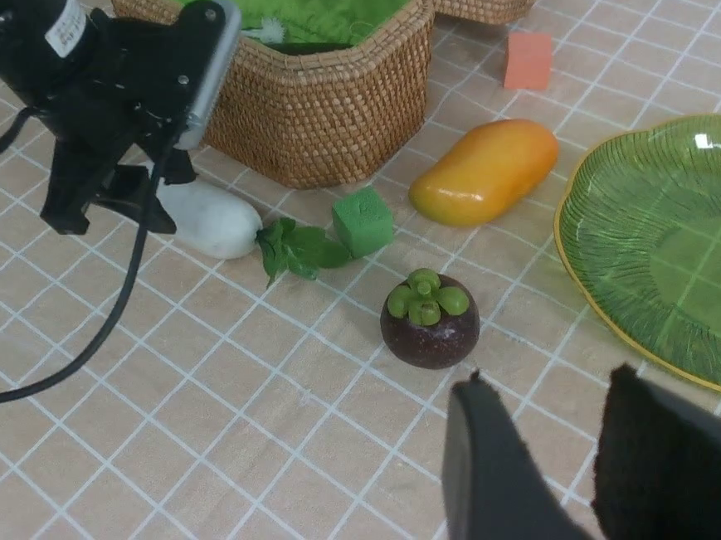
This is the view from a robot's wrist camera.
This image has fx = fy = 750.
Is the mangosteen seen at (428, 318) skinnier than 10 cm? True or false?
True.
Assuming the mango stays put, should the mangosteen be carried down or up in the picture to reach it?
Up.
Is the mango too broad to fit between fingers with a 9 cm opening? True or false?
False.
